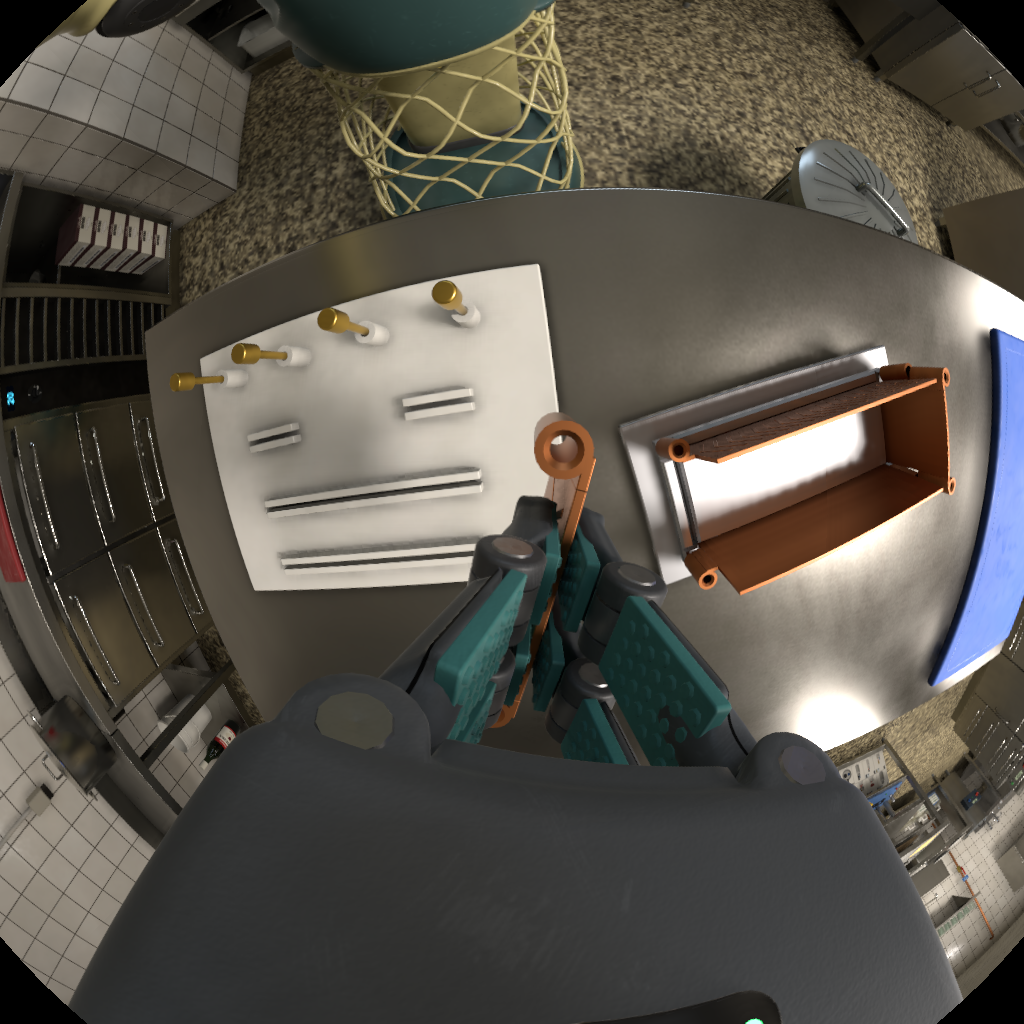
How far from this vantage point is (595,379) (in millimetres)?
282

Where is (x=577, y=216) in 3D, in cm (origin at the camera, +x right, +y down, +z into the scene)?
(5.0, -22.4, 24.3)

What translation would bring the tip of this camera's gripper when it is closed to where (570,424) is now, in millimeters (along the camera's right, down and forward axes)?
(4, -47, -30)

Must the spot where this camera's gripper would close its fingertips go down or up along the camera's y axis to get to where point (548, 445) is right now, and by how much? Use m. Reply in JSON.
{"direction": "up", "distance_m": 0.042}

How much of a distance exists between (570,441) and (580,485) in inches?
0.90

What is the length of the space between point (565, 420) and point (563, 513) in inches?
1.12

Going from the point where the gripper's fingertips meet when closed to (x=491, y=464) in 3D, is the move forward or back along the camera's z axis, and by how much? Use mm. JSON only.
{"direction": "forward", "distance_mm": 170}

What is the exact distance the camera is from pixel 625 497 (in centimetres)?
30.8

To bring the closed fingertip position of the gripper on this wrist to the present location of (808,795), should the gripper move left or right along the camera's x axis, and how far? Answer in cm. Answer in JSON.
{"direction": "right", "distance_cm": 2.5}

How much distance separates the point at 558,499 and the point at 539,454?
3.5cm

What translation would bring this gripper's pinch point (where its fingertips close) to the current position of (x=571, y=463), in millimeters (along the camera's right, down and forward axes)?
(5, -37, -26)

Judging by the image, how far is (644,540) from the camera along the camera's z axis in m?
0.32

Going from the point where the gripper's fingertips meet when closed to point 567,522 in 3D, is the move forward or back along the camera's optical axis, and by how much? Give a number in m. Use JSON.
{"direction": "back", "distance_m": 0.022}

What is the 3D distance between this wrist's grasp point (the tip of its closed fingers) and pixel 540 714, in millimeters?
318

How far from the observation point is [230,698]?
3.992 ft

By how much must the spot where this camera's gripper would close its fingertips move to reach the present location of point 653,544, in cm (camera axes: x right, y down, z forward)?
(10.3, 0.1, 18.1)

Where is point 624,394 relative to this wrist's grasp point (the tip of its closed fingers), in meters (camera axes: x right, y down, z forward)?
(0.074, -0.113, 0.158)

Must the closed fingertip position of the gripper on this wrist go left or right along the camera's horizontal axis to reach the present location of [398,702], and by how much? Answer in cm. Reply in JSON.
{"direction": "left", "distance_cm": 2.3}

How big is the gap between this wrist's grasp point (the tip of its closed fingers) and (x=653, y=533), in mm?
205

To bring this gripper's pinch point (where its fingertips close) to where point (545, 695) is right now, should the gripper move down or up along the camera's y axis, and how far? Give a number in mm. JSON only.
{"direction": "down", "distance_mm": 26}
